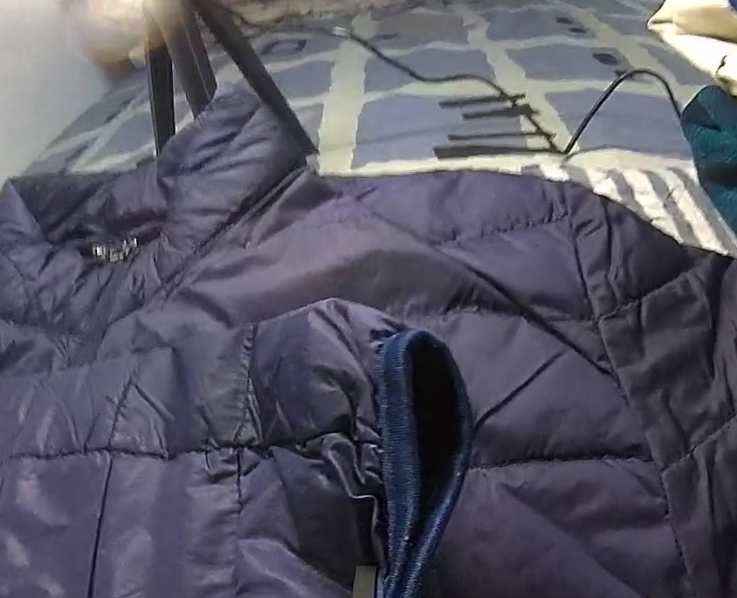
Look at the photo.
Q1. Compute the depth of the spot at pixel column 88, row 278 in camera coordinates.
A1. approx. 25cm

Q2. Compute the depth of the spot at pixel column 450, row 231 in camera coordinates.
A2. approx. 21cm

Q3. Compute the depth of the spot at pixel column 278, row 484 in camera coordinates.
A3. approx. 15cm

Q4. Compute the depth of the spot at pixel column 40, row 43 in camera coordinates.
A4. approx. 67cm

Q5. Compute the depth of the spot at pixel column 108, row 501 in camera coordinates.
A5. approx. 16cm

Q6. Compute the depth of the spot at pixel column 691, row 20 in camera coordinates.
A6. approx. 20cm

